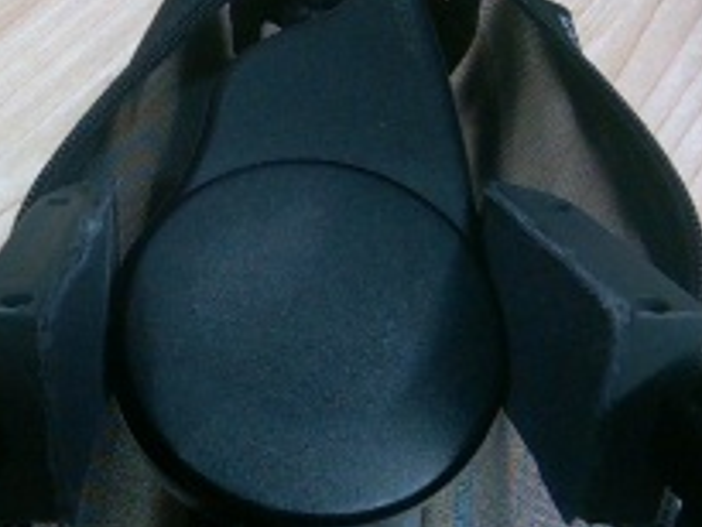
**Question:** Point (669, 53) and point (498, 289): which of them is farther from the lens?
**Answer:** point (669, 53)

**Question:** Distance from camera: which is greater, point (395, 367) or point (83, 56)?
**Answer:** point (83, 56)

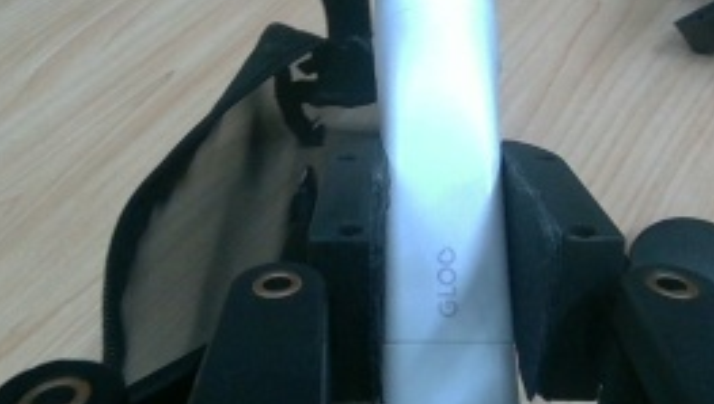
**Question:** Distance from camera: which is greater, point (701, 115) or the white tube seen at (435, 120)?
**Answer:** point (701, 115)

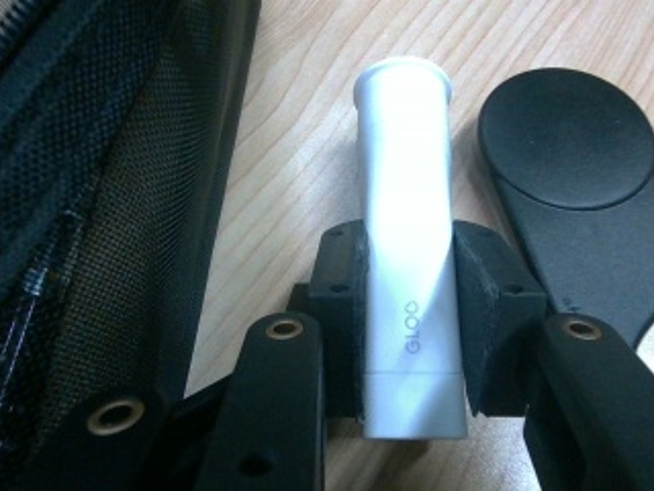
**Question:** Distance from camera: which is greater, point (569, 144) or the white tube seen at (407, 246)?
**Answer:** point (569, 144)

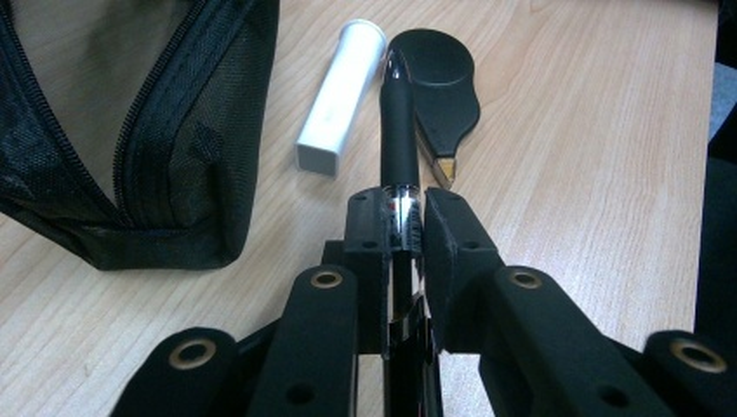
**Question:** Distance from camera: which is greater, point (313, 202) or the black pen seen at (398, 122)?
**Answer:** point (313, 202)

